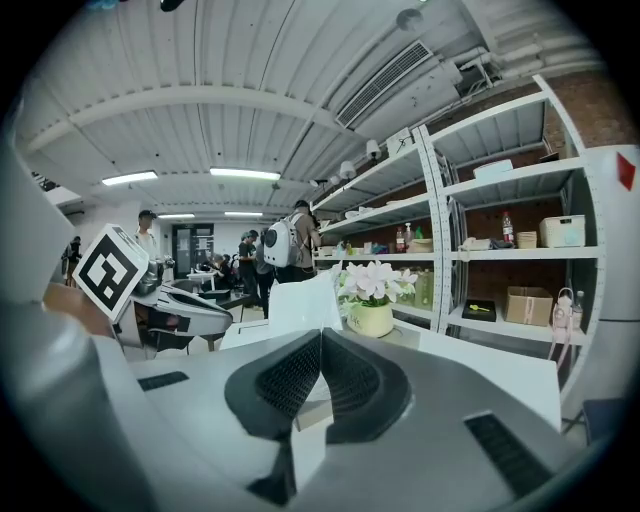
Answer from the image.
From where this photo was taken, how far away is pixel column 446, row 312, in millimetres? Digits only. 799
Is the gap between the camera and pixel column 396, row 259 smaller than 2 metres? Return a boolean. true
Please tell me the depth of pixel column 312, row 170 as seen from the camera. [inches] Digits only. 116.8
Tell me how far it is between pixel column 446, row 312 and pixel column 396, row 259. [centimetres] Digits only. 54.0
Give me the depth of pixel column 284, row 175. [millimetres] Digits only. 3078
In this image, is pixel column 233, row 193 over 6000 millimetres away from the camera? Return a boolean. false
